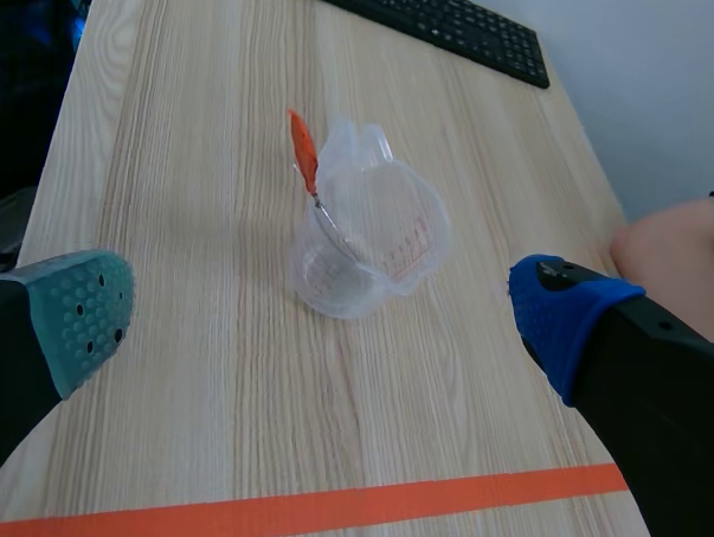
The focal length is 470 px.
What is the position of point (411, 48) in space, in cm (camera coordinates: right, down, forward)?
(6.5, -26.5, 54.9)

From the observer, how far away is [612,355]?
0.08 m

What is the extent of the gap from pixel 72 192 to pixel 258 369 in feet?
0.53

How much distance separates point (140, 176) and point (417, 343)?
230 mm

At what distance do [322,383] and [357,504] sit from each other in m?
0.07

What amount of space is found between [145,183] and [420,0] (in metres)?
0.46

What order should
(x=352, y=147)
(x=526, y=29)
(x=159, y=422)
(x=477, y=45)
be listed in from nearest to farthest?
(x=159, y=422) < (x=352, y=147) < (x=477, y=45) < (x=526, y=29)

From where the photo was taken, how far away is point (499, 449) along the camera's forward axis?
33.0 centimetres

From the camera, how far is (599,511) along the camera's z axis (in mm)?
339

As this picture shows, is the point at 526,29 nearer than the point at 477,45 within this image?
No

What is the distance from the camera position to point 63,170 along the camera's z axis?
11.71 inches

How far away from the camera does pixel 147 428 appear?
0.813 feet

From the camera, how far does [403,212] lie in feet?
1.05

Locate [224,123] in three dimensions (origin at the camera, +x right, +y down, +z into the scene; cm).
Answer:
(-10.7, -11.7, 37.3)

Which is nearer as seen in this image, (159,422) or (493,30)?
(159,422)

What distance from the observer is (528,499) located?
320 mm

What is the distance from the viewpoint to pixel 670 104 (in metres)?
0.68

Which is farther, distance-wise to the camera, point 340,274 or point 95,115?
point 95,115

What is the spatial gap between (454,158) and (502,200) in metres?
0.07

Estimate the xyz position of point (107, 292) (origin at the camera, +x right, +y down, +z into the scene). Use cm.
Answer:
(-5.3, 0.5, 9.9)

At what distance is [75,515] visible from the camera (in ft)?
0.72

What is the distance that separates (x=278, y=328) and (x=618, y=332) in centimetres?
24.8

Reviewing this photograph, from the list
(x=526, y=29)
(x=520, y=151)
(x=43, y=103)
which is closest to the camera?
(x=520, y=151)
